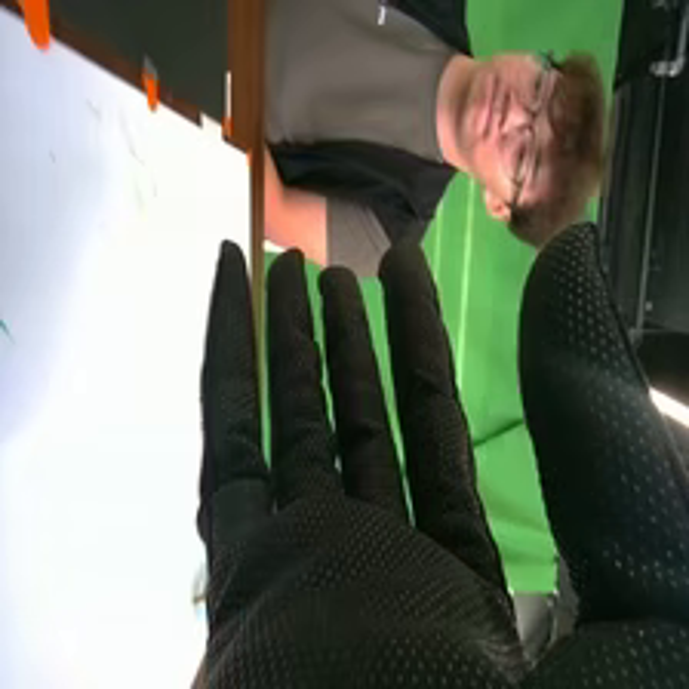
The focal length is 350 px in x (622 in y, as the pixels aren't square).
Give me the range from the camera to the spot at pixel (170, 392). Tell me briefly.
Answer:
About 280 millimetres from the camera.
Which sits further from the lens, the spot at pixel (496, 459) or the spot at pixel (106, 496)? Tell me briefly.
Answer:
It's the spot at pixel (496, 459).
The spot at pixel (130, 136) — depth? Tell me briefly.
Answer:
225 millimetres.
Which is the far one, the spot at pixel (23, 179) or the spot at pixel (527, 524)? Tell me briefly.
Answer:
The farther one is the spot at pixel (527, 524).
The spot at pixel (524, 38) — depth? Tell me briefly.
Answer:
Roughly 1321 millimetres.
